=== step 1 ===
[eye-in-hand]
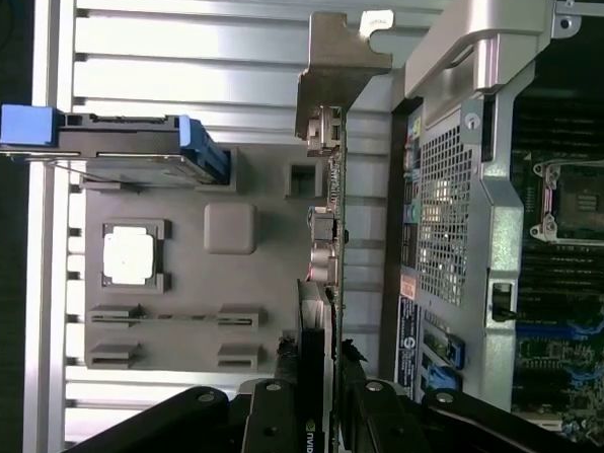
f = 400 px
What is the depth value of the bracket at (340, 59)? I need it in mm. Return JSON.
{"answer_mm": 114}
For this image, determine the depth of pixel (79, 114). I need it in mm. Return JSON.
{"answer_mm": 210}
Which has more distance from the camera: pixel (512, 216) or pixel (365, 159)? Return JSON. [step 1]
{"answer": "pixel (365, 159)"}
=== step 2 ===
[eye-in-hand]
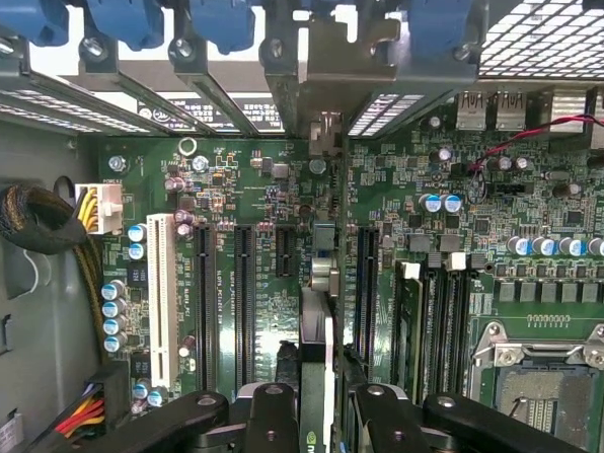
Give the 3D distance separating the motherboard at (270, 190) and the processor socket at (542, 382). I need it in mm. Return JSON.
{"answer_mm": 173}
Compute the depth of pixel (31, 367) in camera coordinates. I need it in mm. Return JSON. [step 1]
{"answer_mm": 358}
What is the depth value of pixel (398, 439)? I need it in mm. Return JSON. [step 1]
{"answer_mm": 79}
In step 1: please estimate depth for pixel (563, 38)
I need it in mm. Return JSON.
{"answer_mm": 207}
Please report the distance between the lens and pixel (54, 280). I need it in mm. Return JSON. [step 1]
{"answer_mm": 359}
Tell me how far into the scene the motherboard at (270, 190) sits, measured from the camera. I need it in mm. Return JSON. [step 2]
{"answer_mm": 199}
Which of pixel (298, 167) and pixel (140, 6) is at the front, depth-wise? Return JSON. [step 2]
{"answer": "pixel (140, 6)"}
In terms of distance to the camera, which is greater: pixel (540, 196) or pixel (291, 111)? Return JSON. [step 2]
{"answer": "pixel (540, 196)"}
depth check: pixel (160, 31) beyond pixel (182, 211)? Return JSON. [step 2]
{"answer": false}
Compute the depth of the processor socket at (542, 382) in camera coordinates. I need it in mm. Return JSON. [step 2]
{"answer_mm": 205}
